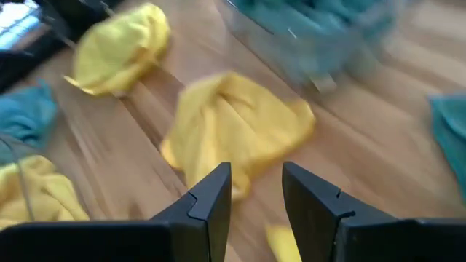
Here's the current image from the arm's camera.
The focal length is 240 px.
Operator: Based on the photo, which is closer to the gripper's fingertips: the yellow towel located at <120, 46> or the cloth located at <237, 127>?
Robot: The cloth
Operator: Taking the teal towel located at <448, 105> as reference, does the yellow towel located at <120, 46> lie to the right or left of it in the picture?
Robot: Left
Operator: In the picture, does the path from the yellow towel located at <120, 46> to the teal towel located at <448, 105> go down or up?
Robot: Down
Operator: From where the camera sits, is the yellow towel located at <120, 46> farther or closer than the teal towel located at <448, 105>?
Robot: Farther
